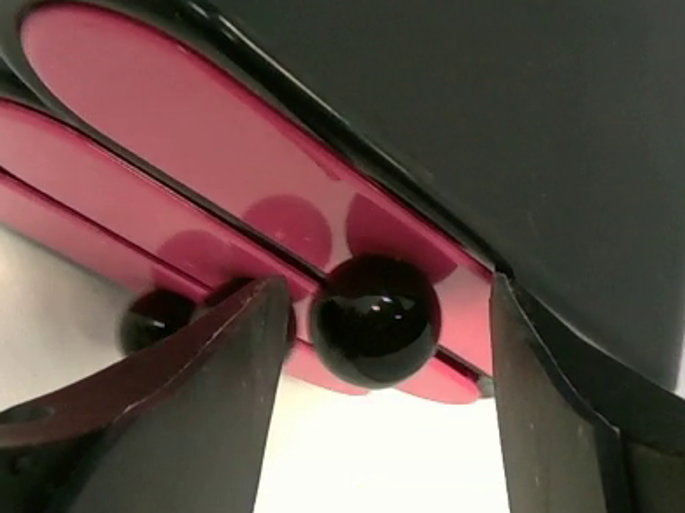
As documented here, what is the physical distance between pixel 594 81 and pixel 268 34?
90 mm

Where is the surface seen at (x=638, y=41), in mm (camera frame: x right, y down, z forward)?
(80, -58, 175)

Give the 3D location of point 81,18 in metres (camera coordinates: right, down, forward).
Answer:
(-0.041, -0.038, 0.111)

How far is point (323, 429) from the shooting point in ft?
1.07

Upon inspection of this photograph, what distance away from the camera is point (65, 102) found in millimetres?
142

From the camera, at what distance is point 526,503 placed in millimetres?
107

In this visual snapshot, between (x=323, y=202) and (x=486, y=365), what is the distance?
0.281 ft

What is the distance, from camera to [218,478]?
10.6cm

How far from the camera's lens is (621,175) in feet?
0.54

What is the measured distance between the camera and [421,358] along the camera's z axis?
0.15 m

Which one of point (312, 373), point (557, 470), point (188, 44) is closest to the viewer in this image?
point (557, 470)

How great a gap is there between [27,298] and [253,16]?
7.32 inches

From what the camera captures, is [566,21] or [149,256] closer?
[566,21]

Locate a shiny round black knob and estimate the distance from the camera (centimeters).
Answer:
(375,317), 14.5 centimeters

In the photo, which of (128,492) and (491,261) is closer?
(128,492)

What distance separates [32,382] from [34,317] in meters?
0.02

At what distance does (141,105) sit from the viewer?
13.0 centimetres

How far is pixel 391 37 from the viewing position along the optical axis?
0.403ft
